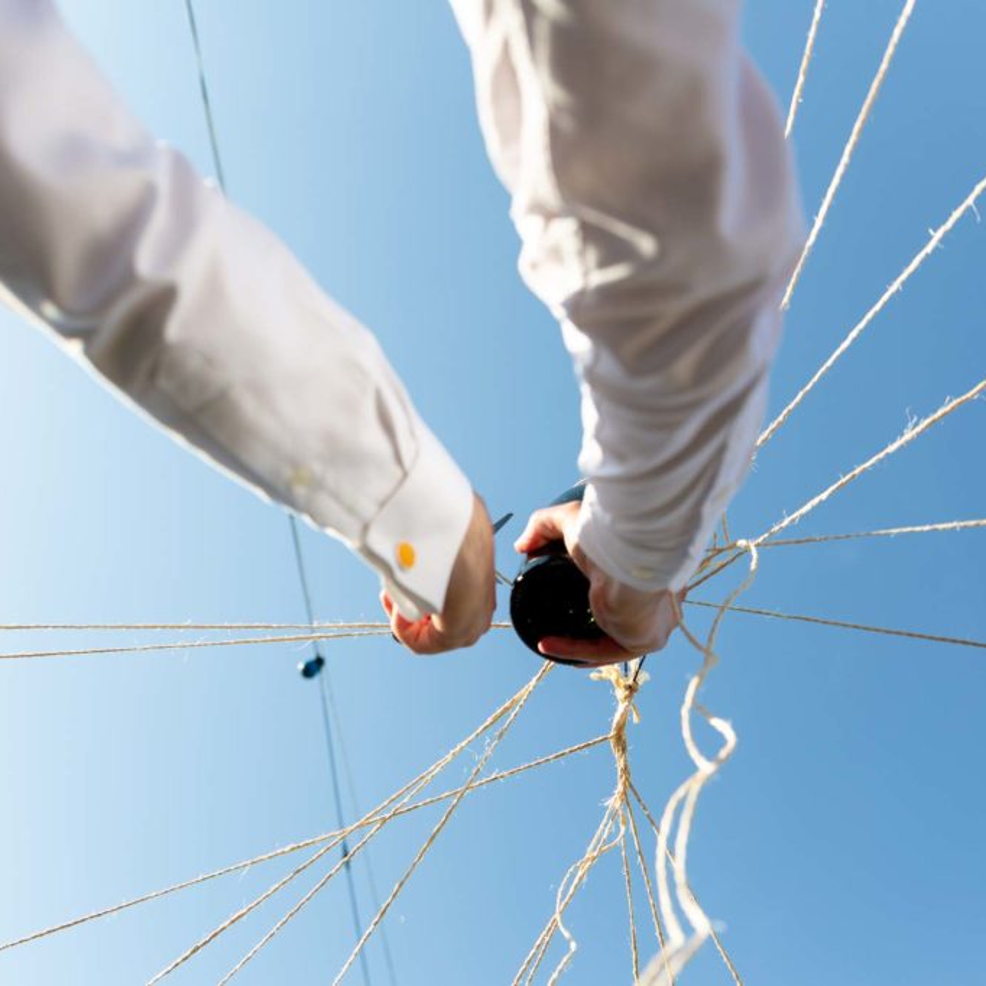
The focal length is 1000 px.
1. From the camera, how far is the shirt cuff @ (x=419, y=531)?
Seen from the camera, the shirt cuff @ (x=419, y=531) lies at a depth of 52.1 cm.
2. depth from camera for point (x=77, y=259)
Point (x=77, y=259) appears at a camera distance of 39.2 cm.
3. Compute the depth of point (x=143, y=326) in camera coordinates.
Point (x=143, y=326) has a depth from the camera of 40.8 cm.
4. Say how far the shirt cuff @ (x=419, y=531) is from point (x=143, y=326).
The distance from the shirt cuff @ (x=419, y=531) to point (x=143, y=326) is 17.6 cm.
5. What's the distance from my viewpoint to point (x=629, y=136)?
From the lens, point (x=629, y=136) is about 37.0 cm away.
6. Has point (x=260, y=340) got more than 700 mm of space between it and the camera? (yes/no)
no
